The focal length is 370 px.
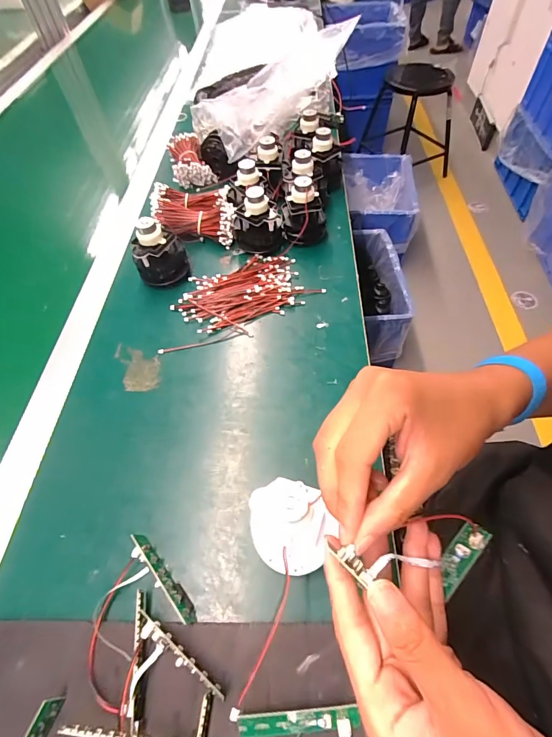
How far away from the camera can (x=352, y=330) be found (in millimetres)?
447

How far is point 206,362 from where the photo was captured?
1.428 ft

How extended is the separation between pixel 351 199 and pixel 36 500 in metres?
1.56

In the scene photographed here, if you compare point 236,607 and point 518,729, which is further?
point 236,607

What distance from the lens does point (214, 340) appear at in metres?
0.46

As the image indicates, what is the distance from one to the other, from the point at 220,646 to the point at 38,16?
5.507 ft

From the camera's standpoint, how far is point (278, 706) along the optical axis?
0.860ft

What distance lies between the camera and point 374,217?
133.8 cm

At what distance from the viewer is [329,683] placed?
0.883ft

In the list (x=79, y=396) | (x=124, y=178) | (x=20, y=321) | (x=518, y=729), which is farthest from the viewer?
(x=20, y=321)

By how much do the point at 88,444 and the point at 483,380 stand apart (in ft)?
1.18

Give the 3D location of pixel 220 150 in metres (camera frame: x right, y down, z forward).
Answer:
(-0.091, -0.362, 0.599)

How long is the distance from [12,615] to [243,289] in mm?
388

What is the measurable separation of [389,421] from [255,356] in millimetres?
259

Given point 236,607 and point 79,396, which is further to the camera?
point 79,396

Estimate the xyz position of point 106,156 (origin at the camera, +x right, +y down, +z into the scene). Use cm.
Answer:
(-66.5, -83.7, 142.9)

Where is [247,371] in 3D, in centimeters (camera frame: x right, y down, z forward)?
(-3.3, 0.3, 42.2)

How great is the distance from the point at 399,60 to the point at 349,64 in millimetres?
291

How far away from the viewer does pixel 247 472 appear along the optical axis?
0.36 metres

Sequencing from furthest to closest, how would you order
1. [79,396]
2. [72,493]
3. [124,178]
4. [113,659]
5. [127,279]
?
[124,178]
[127,279]
[79,396]
[72,493]
[113,659]

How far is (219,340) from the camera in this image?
45.3cm

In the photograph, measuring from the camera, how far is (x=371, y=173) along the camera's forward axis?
1533mm

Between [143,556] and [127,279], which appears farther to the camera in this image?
[127,279]
